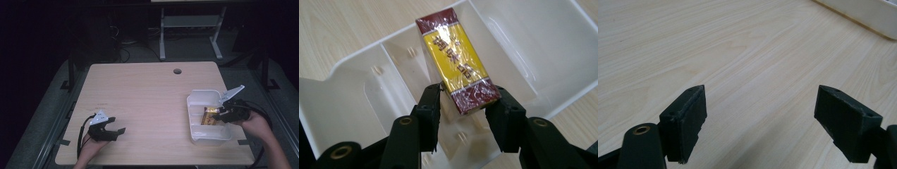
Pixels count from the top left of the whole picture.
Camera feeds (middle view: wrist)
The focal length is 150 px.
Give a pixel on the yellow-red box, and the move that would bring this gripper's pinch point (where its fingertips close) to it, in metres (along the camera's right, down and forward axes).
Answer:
(456, 58), offset (-0.004, -0.020, -0.030)

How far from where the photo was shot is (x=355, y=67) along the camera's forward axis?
0.169m

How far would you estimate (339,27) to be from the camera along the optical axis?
0.704 ft

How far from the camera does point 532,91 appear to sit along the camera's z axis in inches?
8.10

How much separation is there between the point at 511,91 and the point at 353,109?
19.2 centimetres

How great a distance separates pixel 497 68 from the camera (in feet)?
0.698

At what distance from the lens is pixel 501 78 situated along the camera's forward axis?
0.209 m

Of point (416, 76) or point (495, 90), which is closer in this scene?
point (495, 90)

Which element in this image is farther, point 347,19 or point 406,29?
point 347,19

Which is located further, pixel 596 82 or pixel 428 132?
pixel 596 82

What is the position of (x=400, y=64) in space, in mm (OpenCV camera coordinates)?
(-64, -26, 204)

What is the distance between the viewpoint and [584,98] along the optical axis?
209 millimetres

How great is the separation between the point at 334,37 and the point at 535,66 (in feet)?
0.923

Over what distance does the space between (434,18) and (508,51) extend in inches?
6.07

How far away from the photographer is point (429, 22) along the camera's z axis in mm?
94

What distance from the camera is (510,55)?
0.718ft

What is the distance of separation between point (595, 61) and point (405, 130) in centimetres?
18.6

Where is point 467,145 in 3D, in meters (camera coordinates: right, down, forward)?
(0.024, 0.075, 0.188)
